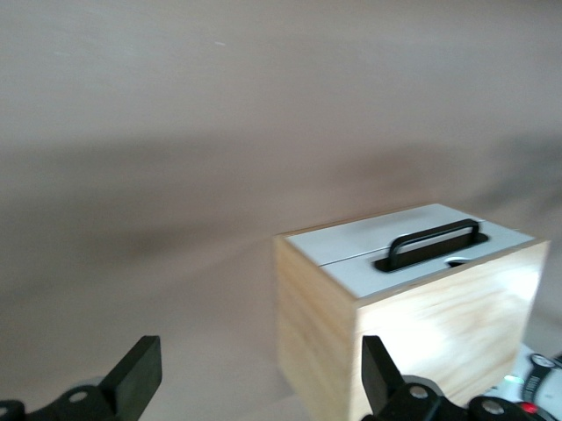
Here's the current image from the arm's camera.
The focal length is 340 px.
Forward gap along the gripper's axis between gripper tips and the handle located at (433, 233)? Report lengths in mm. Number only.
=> 270
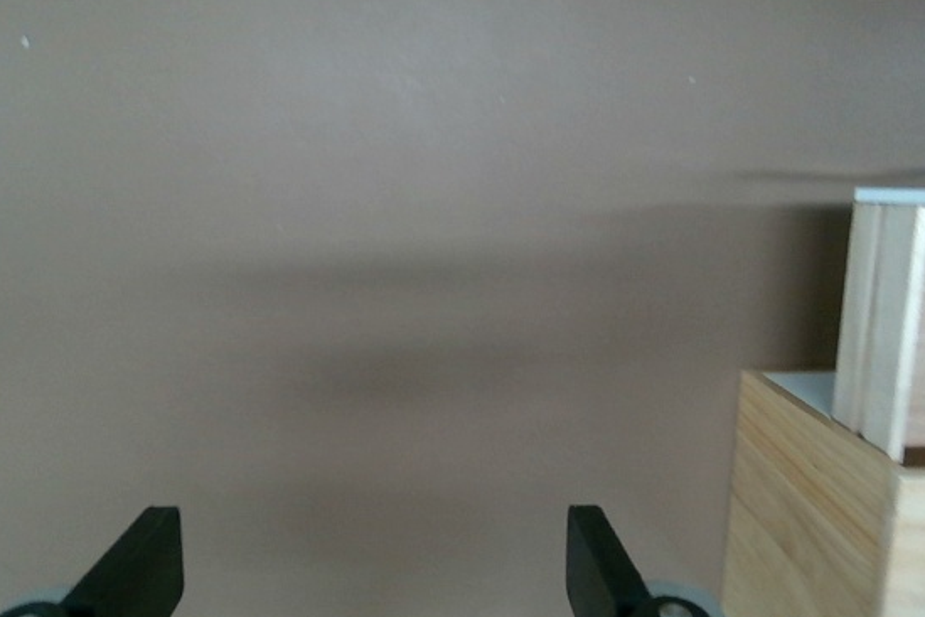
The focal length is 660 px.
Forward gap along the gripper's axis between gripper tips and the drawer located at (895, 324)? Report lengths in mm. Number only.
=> 288
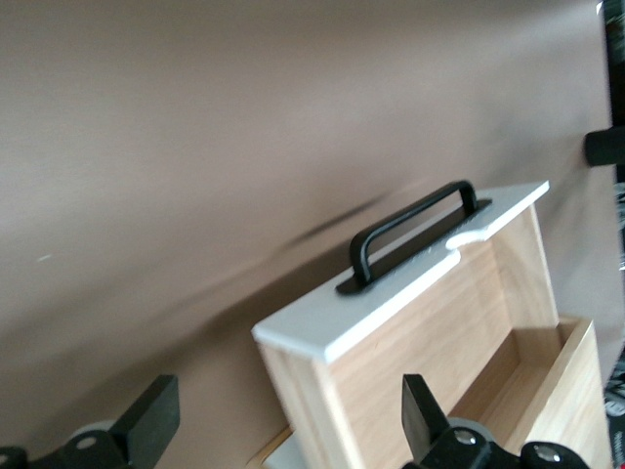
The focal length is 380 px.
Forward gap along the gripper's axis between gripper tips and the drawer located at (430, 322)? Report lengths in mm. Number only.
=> 209
